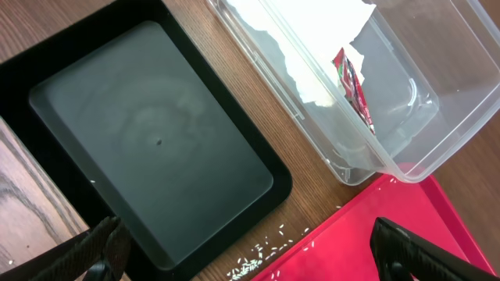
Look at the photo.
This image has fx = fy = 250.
If a right-to-left scan line sweeps across the photo, does it pass the gripper before or after the red wrapper?
=> after
If the camera wanted to lean toward the black tray at pixel column 108, row 102, which way would it lean, right or left?
=> left
Suppose a fan blew on the black tray at pixel column 108, row 102 from the side that faces away from the centre of the picture. Which way would it get pushed, right or left?
=> right
Of the two sideways gaps around the red wrapper, is the gap to the left border the smaller one?
=> no
